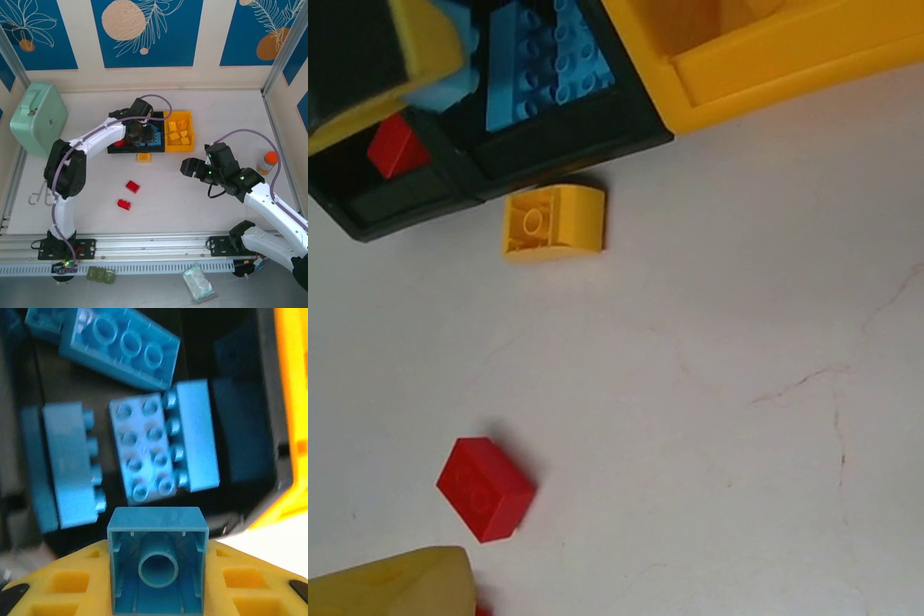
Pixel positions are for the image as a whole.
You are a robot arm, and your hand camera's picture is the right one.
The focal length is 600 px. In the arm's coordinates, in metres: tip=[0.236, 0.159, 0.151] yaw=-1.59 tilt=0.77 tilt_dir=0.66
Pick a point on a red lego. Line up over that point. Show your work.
Red lego: at (400, 143)
Spot straight below the gripper: (916, 494)
Error right in the image ≈ -0.274 m
Error up in the image ≈ 0.187 m
Image right, in the arm's axes = (cos(yaw), sin(yaw)) = (cos(-1.59), sin(-1.59)) = (-0.019, -1.000)
Image up, in the arm's axes = (-sin(yaw), cos(yaw)) = (1.000, -0.019)
Move = error right · image right + error up · image up = -0.274 · (-0.019, -1.000) + 0.187 · (1.000, -0.019) = (0.192, 0.270) m
New position = tip + move = (0.236, 0.159) + (0.192, 0.270) = (0.428, 0.429) m
Length of the move = √(0.192² + 0.270²) = 0.331 m
Lined up already (within 0.02 m)? 0.331 ≥ 0.02, so no
